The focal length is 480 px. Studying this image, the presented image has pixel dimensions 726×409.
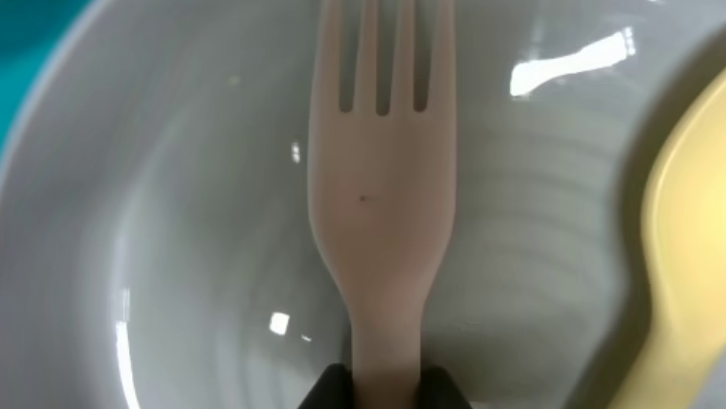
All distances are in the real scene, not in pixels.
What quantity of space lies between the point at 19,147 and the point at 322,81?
0.051 metres

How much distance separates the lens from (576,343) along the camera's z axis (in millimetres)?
91

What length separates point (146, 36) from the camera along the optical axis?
7.8 centimetres

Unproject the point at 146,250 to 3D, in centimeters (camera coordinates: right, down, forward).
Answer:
(-4.4, 0.9, 9.9)

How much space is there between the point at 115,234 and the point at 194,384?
0.125ft

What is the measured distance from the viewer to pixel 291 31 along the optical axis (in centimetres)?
8.0

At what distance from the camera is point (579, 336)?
0.091 metres

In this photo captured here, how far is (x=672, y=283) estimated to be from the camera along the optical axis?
0.081 metres

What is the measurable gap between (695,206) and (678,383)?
0.035m

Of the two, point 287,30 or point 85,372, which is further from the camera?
point 85,372

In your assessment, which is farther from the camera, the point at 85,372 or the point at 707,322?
the point at 85,372

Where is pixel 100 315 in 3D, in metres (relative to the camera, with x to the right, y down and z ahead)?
(-0.055, 0.023, 0.102)

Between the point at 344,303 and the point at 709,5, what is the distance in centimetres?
7.7

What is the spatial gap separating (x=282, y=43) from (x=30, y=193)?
5.1 cm

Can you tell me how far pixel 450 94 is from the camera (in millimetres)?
80

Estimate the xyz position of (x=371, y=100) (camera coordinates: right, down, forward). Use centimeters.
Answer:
(0.1, -1.7, 8.1)

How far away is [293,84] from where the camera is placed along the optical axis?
8.5cm

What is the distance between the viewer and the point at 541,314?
0.091 m

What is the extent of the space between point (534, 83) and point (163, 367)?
0.097 m

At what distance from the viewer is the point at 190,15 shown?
0.077 m
